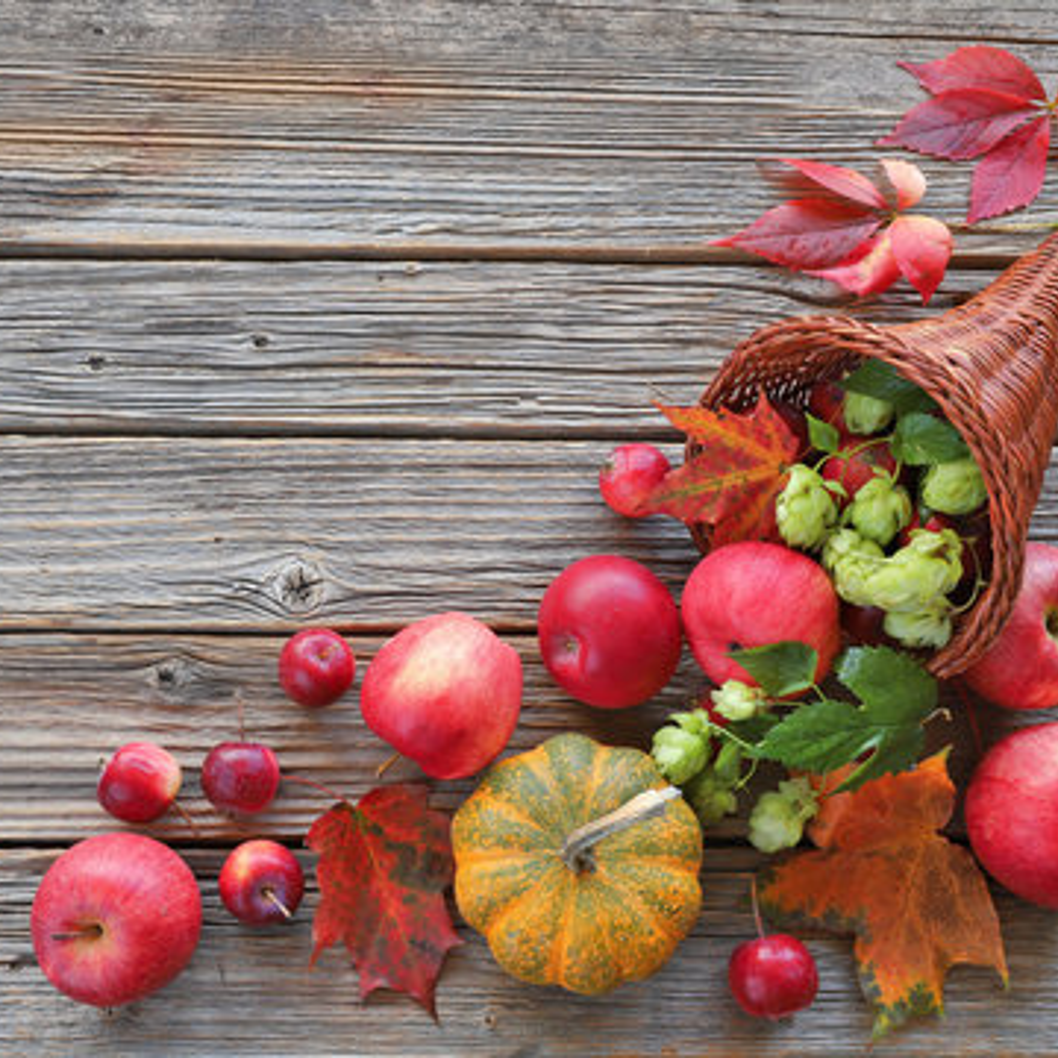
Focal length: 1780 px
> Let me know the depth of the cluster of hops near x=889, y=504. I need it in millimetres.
About 643 millimetres.
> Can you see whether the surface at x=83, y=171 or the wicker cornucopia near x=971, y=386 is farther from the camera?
The surface at x=83, y=171 is the more distant one.
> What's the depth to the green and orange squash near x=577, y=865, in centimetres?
Approximately 65.2 centimetres.
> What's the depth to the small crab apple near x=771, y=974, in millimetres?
Depth: 675 millimetres.
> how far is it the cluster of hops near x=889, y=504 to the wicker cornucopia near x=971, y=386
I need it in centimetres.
I'd say 5.6 centimetres.
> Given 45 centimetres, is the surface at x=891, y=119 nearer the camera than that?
No.
